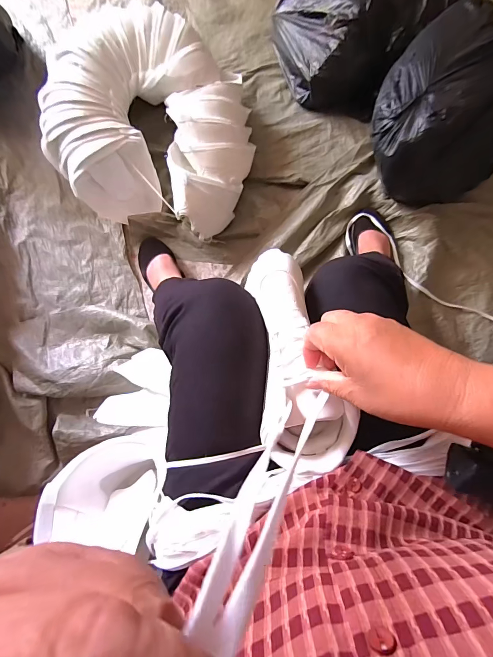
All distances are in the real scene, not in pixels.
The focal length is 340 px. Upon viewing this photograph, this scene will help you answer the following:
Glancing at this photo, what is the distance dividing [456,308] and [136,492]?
0.826 meters

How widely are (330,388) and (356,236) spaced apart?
636 millimetres

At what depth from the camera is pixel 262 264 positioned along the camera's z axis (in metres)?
0.399

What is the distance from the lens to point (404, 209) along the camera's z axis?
0.806 meters

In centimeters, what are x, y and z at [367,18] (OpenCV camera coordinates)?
(27.0, -68.6, 75.1)

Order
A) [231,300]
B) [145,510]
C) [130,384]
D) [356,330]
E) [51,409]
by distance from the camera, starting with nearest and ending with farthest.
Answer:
[356,330], [231,300], [145,510], [130,384], [51,409]

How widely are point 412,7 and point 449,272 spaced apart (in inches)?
23.42

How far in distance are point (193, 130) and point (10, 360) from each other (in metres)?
0.697

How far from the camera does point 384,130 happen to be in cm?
68.0

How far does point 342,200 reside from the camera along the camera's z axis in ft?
2.766

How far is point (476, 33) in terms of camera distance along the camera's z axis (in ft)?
2.203

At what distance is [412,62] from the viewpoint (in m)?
0.681

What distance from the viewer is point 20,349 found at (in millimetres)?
837

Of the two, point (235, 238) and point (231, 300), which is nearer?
point (231, 300)

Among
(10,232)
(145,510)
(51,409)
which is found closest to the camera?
(145,510)

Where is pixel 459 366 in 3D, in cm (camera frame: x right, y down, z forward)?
(15.2, 2.7, 23.4)

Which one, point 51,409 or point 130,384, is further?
point 51,409

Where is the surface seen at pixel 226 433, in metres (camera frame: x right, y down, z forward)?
(-0.021, 0.109, 0.350)

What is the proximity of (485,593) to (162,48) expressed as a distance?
1.041 meters

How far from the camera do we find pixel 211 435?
0.354m

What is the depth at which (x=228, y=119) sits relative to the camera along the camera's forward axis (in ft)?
2.594

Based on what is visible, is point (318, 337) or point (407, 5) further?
point (407, 5)

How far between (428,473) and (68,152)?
0.921 metres
